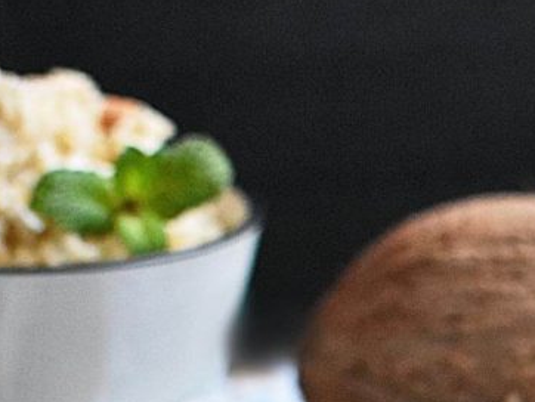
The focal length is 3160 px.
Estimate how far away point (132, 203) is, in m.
0.612
